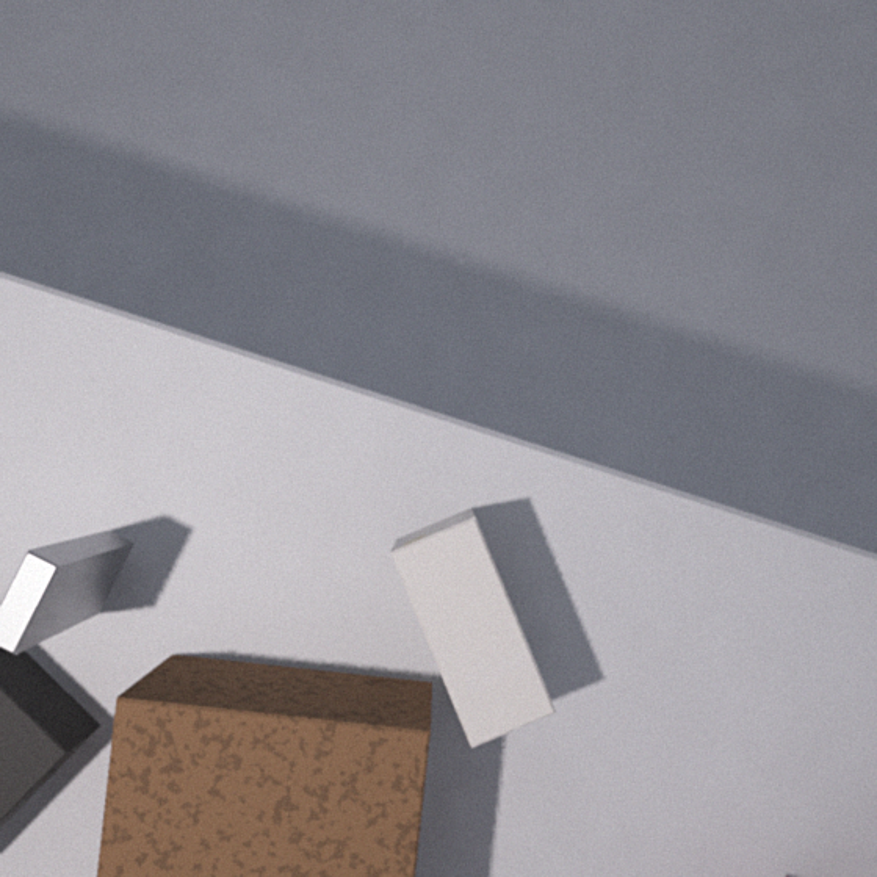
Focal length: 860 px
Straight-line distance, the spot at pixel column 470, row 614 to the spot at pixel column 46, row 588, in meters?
0.114 meters
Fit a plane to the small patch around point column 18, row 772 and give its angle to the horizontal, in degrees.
0 degrees
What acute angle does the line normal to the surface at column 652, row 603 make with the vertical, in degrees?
0 degrees
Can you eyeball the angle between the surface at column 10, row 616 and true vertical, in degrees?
90 degrees
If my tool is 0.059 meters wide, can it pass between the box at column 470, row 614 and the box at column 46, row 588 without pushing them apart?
Yes
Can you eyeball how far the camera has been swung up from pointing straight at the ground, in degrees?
1 degree
